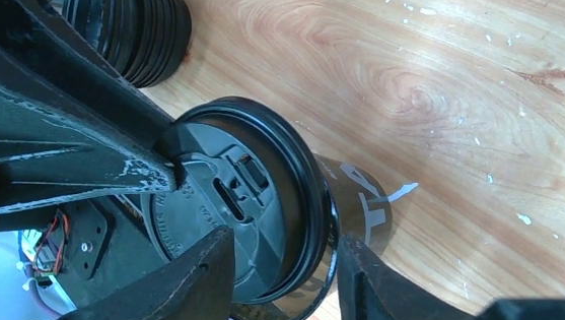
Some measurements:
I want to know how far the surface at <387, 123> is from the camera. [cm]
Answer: About 26 cm from the camera.
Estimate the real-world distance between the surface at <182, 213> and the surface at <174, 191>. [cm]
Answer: Looks like 1 cm.
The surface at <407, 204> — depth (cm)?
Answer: Looks like 25 cm.
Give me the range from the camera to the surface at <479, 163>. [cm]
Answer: I'd say 23 cm.
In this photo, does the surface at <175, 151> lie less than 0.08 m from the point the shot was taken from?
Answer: No
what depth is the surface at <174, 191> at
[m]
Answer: Estimated at 0.19 m.
